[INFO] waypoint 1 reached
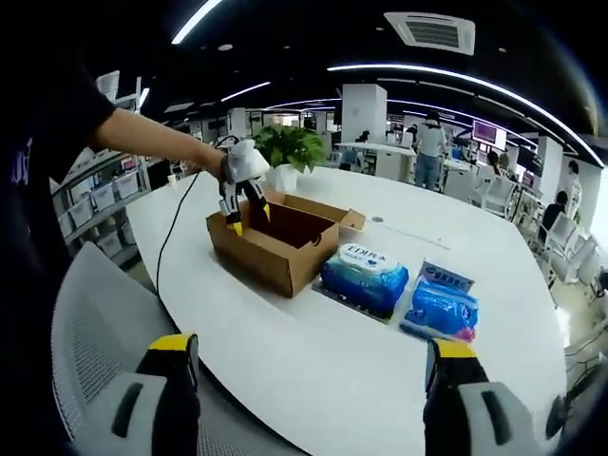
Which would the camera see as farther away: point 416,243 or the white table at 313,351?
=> point 416,243
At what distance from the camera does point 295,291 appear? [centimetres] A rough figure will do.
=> 36
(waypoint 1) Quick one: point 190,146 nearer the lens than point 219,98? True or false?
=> true
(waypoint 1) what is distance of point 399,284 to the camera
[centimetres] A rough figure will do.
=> 31
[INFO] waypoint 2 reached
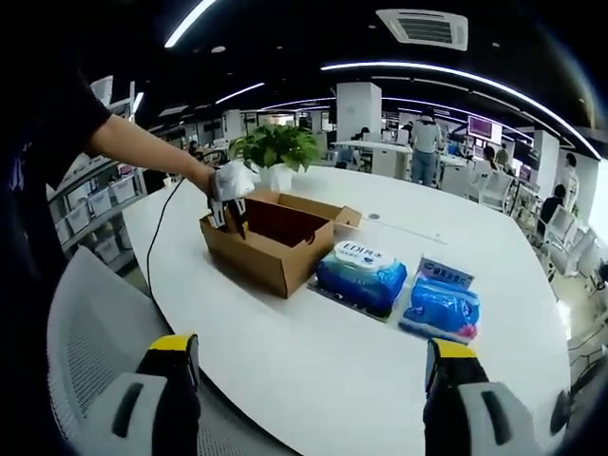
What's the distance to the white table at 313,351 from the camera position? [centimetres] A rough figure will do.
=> 26
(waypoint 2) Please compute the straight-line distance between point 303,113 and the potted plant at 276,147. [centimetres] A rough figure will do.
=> 594
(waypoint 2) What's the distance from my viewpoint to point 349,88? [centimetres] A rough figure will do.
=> 427
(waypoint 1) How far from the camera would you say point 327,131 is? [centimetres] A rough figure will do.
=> 516
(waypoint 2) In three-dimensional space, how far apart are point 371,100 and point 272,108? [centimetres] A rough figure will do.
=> 310
